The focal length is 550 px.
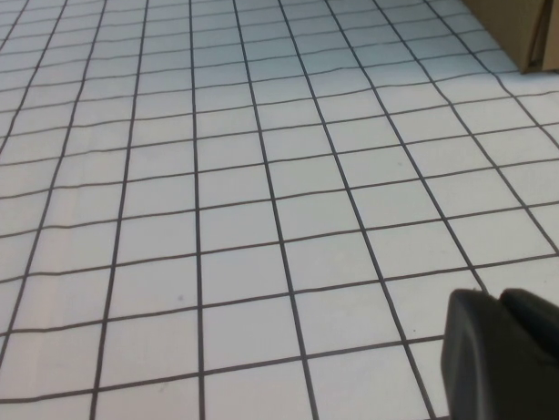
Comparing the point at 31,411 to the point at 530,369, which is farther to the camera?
the point at 31,411

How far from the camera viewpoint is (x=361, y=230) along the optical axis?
0.32m

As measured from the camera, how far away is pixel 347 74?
1.524 feet

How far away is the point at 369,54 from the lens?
48.9 cm

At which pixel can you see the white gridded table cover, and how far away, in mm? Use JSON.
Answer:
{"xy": [264, 215], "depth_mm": 338}

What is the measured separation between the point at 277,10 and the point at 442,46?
0.613 feet

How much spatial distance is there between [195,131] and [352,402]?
247 mm

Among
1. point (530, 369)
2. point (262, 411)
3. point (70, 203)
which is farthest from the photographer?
point (70, 203)

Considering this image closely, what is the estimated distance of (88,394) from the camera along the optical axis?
0.838ft

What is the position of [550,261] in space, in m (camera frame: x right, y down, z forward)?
(0.141, 0.027, 0.290)

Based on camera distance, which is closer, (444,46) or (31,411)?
(31,411)

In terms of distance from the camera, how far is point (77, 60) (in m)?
0.53

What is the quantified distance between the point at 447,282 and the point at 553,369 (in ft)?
0.68

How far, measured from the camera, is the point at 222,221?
0.34 metres

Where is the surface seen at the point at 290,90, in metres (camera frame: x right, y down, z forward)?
(0.009, -0.098, 0.453)

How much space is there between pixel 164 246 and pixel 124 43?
1.007ft

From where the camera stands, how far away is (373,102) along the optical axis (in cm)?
42.6

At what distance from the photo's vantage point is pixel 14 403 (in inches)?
10.05
